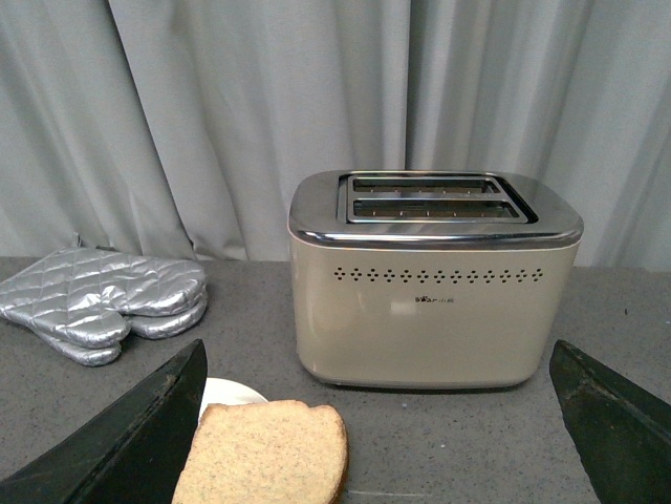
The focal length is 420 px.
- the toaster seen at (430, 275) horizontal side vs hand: right
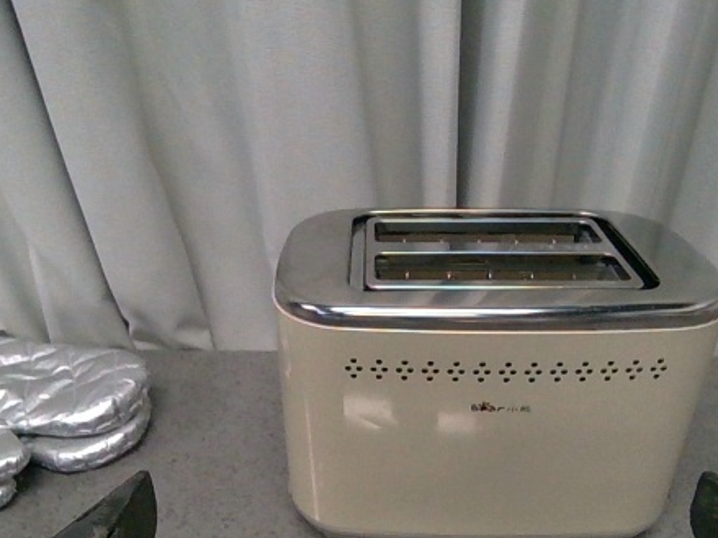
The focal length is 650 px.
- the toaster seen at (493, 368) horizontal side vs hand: right
